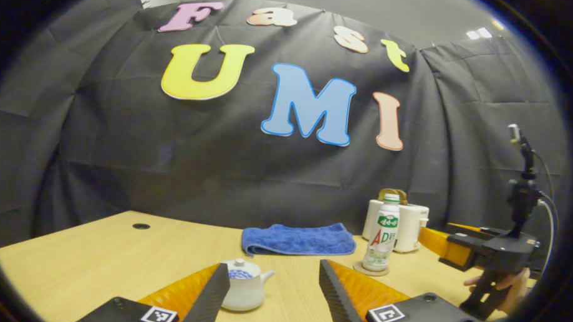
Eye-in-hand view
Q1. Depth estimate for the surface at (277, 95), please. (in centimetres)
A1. 71.0 centimetres

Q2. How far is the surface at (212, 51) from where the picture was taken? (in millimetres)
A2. 665 millimetres

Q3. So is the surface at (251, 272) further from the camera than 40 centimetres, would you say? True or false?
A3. false

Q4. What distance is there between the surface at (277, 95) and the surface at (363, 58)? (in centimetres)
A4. 51.3 centimetres

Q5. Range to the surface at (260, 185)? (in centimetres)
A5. 70.9 centimetres

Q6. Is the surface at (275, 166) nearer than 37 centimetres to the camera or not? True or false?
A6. false

